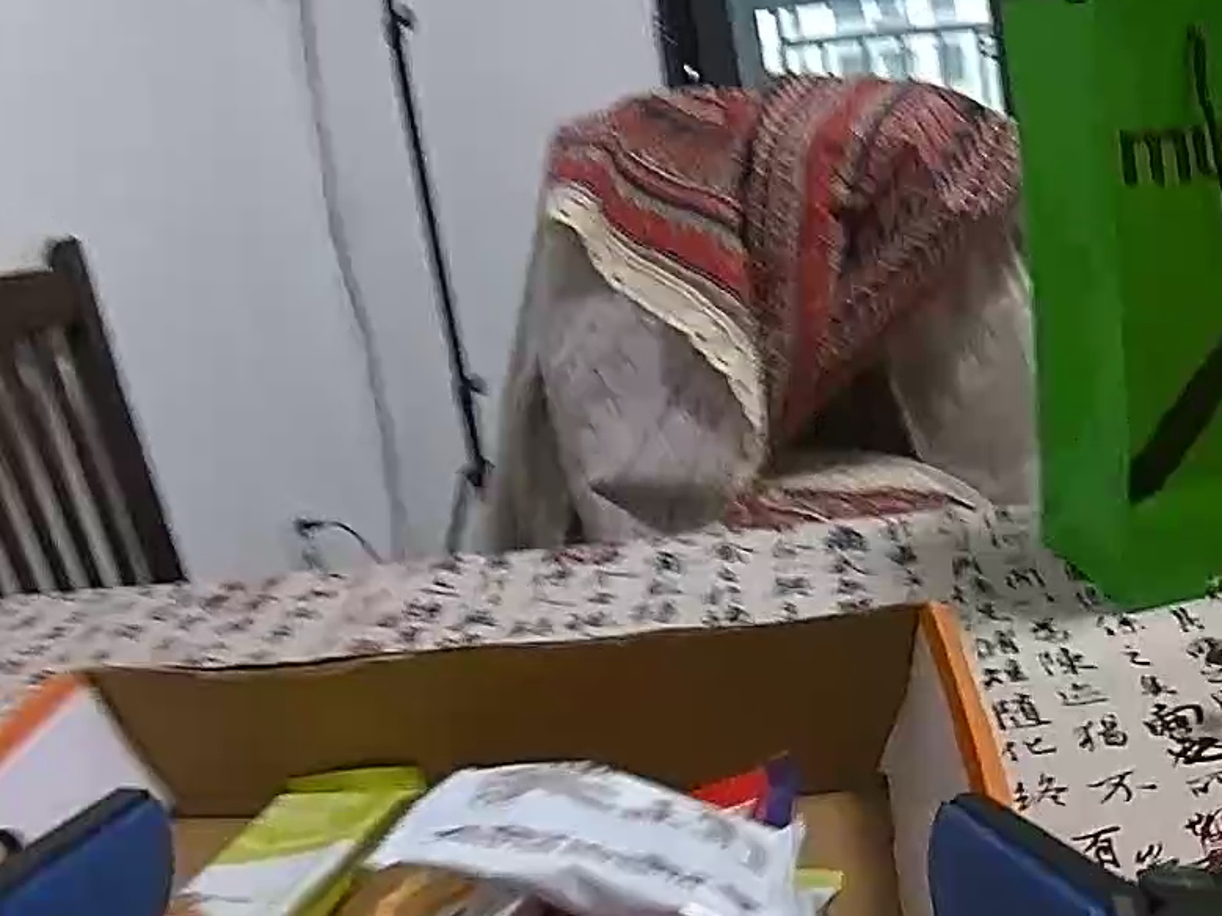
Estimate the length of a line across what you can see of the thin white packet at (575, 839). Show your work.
Physical size ≈ 8.3 cm
Opposite edges: (419, 800), (796, 895)
Size in pixels = √((796 - 419)² + (895 - 800)²) = 389 px
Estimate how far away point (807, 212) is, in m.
1.025
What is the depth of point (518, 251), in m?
1.779
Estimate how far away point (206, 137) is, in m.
1.555
